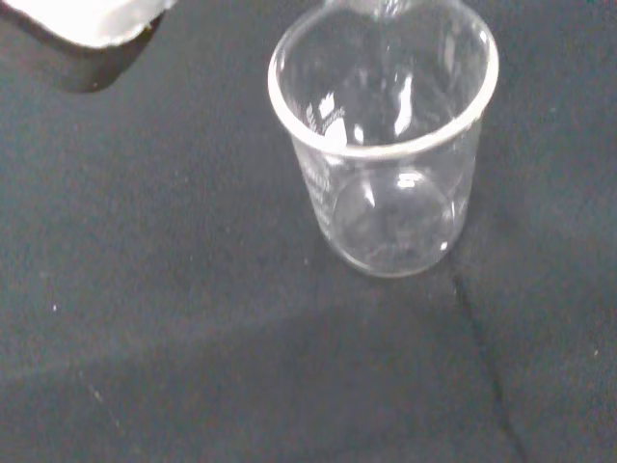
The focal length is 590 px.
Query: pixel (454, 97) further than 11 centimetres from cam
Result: Yes
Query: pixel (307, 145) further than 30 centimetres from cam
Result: No
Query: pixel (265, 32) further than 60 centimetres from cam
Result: No
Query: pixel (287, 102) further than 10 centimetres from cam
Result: Yes
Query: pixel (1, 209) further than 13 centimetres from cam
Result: Yes
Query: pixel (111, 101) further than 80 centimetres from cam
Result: No
